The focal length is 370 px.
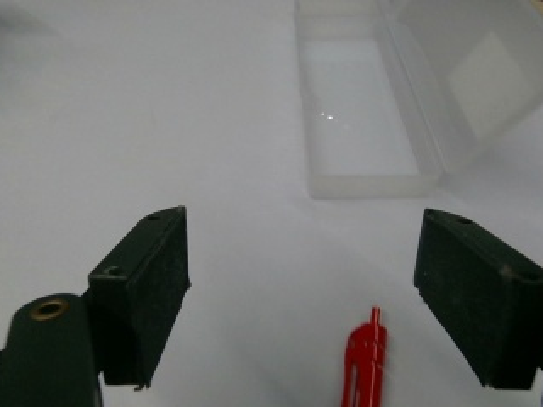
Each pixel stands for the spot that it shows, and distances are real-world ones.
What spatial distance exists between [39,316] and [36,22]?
0.39 m

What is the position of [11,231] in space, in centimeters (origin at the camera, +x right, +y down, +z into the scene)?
(-14.5, 1.6, 20.2)

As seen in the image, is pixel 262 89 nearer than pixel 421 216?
No

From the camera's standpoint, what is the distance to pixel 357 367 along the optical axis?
0.503ft

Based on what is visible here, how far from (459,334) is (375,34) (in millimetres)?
299

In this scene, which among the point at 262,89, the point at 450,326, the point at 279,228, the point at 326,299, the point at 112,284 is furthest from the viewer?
the point at 262,89

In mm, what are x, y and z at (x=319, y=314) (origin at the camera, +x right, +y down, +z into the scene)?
(22, 52, 172)

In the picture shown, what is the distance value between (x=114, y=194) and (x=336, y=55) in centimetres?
20.5

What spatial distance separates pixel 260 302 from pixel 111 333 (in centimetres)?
11.3

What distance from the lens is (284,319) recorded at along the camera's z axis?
171 millimetres

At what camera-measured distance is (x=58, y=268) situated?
0.19 m

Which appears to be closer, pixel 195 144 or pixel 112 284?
pixel 112 284

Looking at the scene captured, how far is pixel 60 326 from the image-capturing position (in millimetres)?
60

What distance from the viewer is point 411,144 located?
0.24 meters

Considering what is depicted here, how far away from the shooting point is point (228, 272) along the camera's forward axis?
0.609 ft

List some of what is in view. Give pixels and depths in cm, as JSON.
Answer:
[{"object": "pen", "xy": [365, 360], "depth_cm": 15.2}, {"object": "box", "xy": [382, 94], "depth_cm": 26.9}]

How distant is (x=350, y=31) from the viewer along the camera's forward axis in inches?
12.72

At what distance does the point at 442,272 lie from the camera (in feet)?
0.29
